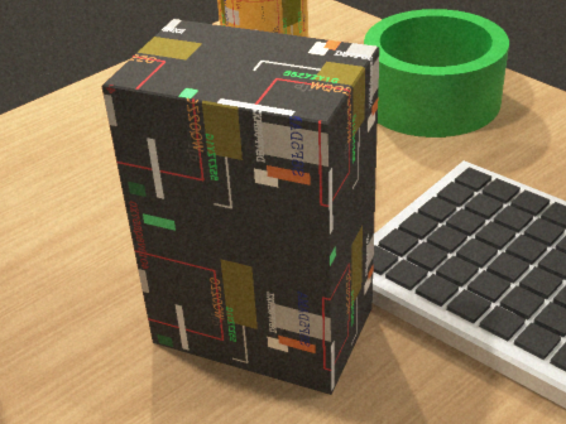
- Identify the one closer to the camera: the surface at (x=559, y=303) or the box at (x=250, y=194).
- The box at (x=250, y=194)
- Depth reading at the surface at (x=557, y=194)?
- 53.9 centimeters
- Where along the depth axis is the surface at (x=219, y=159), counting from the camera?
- 35.7 centimeters
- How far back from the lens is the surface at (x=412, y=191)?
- 54.8 centimeters
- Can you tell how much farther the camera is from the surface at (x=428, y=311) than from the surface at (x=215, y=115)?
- 10.1 centimeters
